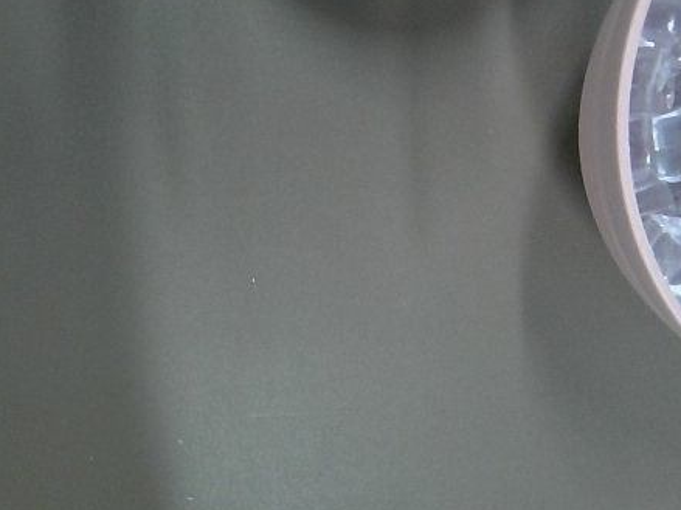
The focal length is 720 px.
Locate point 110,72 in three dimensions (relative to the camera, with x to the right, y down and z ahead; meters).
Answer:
(-0.091, -0.073, 0.281)

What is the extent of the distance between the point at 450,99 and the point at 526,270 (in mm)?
79

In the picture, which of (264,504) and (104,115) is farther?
(264,504)

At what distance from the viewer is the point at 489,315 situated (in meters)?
0.310

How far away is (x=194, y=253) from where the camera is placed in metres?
0.292

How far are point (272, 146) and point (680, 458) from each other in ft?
0.747

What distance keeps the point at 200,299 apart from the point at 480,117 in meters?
0.138

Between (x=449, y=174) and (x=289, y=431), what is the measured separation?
0.128 meters

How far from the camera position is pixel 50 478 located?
294mm

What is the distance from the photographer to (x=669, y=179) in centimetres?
25.4

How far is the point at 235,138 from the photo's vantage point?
28.9 cm

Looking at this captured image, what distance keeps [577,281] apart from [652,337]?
4.3cm

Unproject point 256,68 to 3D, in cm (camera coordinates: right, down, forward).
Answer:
(-3.4, -7.5, 28.7)

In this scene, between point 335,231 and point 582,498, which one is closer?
point 335,231

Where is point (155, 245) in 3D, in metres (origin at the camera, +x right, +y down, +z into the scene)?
(-0.075, -0.004, 0.290)

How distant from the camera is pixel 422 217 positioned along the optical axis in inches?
11.88

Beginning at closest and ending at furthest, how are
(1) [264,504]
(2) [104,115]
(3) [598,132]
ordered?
1. (3) [598,132]
2. (2) [104,115]
3. (1) [264,504]

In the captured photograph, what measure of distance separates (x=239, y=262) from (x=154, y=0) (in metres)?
0.109

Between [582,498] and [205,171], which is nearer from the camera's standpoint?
[205,171]

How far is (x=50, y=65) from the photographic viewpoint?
277 millimetres

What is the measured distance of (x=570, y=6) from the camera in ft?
0.985

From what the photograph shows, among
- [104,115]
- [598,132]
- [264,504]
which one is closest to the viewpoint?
[598,132]

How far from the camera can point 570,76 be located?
0.303 metres
